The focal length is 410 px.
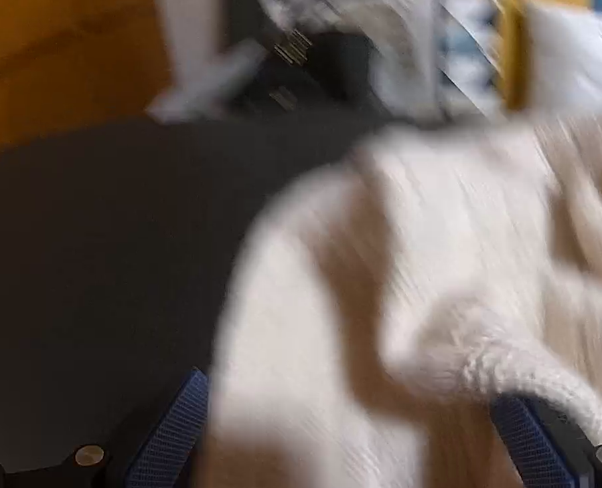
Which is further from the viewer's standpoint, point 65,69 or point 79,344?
point 65,69

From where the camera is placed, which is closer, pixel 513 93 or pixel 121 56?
pixel 513 93

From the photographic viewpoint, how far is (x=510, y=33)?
0.72 metres

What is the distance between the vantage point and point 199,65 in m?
1.38

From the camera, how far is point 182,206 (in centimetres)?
37.2

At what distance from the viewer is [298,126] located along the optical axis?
0.46m

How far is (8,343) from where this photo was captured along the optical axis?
0.27 meters

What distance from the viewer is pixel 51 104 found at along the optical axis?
914 millimetres

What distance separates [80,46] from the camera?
963mm

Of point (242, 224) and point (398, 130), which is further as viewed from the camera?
point (398, 130)

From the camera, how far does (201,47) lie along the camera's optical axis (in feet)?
4.37

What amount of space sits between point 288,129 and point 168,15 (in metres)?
1.19

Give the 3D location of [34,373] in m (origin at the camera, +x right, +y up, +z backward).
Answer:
(-0.194, -0.089, -0.240)

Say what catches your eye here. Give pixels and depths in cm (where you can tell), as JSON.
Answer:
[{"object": "cream knitted sweater", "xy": [485, 282]}, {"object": "dark round table", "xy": [50, 249], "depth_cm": 36.5}]

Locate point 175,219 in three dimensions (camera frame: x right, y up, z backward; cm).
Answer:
(-11.2, 2.2, -35.7)

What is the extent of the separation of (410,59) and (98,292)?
0.70m

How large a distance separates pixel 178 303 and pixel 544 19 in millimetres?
841

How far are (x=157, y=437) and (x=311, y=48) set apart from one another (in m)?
0.78
